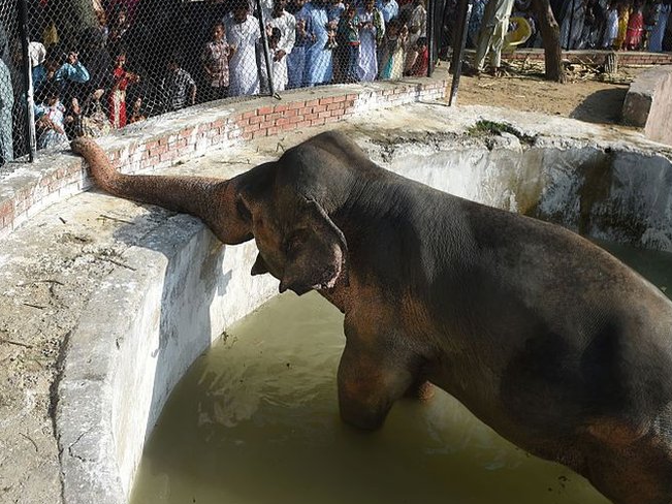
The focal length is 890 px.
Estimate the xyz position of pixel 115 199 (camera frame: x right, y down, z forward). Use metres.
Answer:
(-1.67, -0.39, 6.71)

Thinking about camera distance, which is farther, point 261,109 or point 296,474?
point 261,109

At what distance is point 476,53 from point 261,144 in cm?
724

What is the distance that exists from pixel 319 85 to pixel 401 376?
523cm

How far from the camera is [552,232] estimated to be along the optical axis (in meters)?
5.33

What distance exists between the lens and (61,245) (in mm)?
5852

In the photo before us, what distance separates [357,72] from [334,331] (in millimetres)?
4649

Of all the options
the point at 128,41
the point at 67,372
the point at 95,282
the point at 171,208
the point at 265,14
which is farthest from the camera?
the point at 265,14

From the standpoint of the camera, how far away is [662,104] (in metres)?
12.0

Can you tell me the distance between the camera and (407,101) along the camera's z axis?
34.4 feet

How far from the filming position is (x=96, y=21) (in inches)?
319

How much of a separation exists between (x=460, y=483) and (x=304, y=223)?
1.95 meters

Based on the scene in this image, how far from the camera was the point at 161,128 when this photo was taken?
7585mm

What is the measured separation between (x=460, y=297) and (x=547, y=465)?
5.01 ft

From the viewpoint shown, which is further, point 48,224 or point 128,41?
point 128,41

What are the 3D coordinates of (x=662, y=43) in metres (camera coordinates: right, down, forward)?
(7.17, -4.58, 19.94)

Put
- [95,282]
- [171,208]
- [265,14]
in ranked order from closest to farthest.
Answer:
[95,282] < [171,208] < [265,14]

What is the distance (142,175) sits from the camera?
22.3ft

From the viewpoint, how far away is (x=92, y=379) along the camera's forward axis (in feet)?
14.4

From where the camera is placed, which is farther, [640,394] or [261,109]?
[261,109]

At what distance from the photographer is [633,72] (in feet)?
52.0

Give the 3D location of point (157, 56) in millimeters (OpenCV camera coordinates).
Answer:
(-1721, -1885, 8555)

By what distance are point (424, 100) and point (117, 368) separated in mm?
6891
